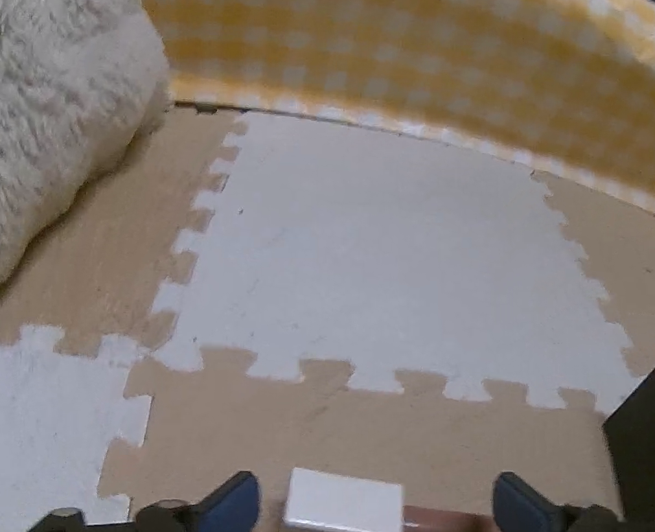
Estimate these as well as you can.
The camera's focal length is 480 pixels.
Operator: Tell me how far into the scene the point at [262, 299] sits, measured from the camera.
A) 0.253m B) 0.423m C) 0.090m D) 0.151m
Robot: A
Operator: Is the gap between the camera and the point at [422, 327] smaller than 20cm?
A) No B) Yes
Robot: A
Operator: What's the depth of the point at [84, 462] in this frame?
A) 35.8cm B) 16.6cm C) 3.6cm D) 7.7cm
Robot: B
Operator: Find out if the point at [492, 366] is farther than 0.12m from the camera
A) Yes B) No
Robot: A
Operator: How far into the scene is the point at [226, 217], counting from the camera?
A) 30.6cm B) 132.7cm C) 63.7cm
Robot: A
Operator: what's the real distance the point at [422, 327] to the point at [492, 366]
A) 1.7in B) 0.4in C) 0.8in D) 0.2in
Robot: A
